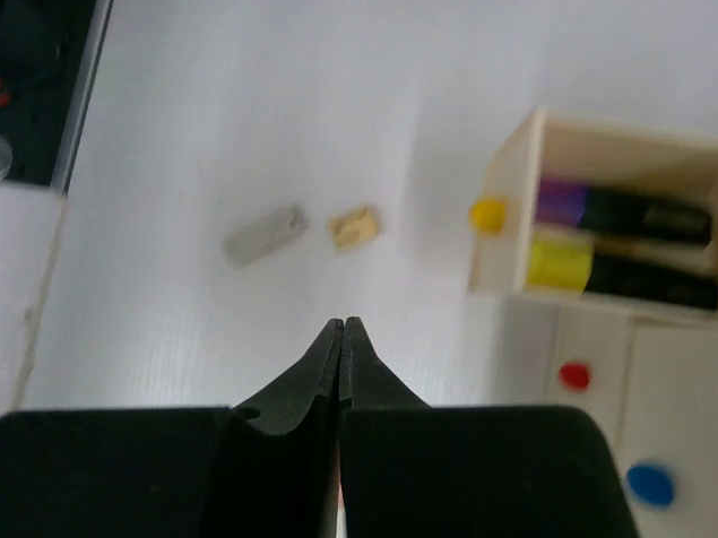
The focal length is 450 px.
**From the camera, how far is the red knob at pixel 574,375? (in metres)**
0.275 m

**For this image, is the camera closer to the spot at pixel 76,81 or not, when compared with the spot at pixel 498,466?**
No

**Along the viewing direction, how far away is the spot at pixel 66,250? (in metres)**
0.317 m

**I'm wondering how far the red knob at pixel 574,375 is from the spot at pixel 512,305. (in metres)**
0.065 m

